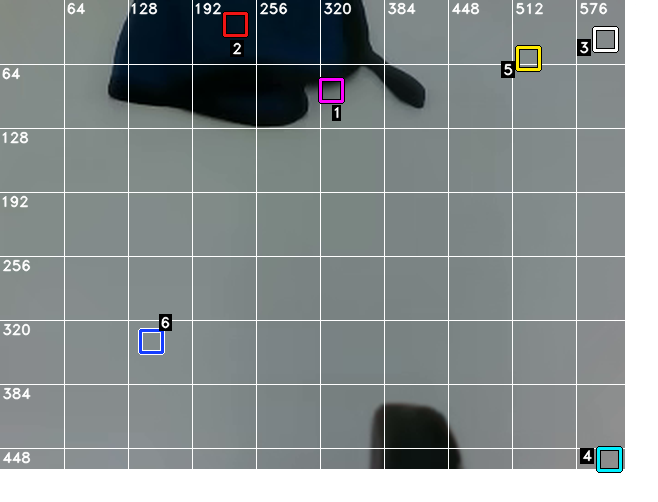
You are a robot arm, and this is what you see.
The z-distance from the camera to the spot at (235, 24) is 0.59 m.
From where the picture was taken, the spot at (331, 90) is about 0.59 m away.
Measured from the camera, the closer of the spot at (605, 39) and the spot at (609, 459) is the spot at (609, 459).
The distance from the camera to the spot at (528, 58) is 0.61 m.
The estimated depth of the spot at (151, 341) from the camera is 0.51 m.
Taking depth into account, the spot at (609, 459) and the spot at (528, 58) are 0.22 m apart.
